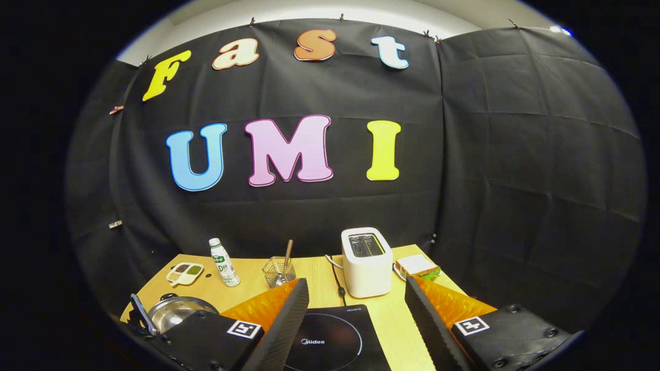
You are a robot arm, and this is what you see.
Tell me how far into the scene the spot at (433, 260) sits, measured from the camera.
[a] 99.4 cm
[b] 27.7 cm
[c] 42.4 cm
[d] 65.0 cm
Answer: a
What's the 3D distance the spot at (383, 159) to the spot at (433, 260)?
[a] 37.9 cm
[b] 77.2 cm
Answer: b
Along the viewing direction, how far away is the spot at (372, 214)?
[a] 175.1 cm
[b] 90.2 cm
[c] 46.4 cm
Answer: b
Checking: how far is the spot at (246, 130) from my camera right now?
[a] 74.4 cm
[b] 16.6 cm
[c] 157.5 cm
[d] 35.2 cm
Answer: a
